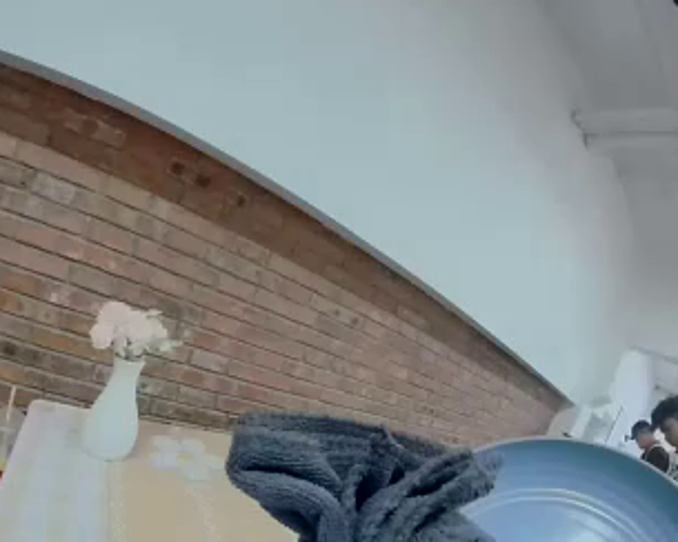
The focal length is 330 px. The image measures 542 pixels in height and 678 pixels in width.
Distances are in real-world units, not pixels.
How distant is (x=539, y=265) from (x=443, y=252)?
848 mm

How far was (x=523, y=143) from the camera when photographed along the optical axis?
1.563 meters

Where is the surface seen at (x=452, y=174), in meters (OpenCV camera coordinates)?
(0.422, -0.382, 1.289)

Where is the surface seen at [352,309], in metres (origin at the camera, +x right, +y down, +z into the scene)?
(0.049, 0.142, 1.258)

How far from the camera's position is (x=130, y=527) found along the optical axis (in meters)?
0.381

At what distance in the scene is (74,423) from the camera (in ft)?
1.911

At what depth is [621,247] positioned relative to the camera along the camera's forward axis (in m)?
2.722

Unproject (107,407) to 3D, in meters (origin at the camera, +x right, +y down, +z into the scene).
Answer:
(-0.454, 0.235, 0.544)

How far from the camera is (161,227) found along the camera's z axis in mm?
902

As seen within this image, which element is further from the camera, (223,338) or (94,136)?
(223,338)

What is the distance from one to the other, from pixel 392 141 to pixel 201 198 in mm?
612

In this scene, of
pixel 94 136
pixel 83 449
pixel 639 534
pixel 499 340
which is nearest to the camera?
pixel 639 534

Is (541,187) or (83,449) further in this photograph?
(541,187)

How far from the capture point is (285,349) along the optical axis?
3.669 ft

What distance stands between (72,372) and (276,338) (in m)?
0.625

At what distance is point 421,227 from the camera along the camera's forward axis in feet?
4.025

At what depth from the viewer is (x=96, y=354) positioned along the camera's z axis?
2.651 ft

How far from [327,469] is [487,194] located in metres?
1.541

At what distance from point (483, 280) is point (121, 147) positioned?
1417 millimetres

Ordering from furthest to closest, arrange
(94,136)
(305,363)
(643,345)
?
(643,345) > (305,363) > (94,136)

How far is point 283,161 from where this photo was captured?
93.0 cm

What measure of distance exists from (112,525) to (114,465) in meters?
0.171
